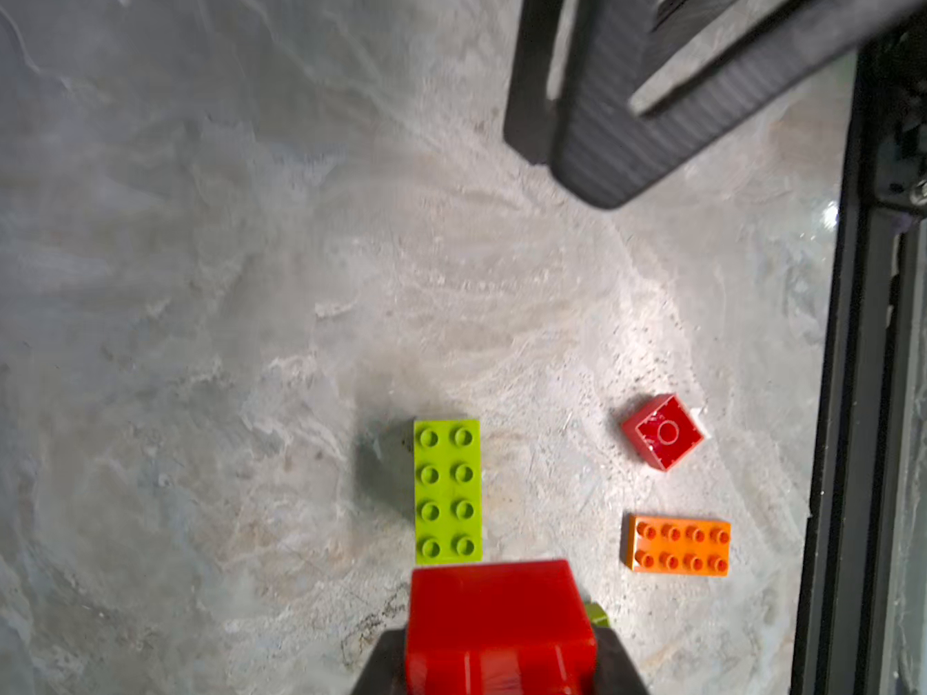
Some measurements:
(1) Coming at the red lego brick at column 661, row 429 from the side opposite the lime green brick at column 449, row 504: is that the right or left in the camera image?
Options: right | left
Solution: right
(2) Viewing this photo the right way up, on which side of the red lego brick at column 661, row 429 does the lime green brick at column 449, row 504 appear: left or right?
Options: right | left
Solution: left
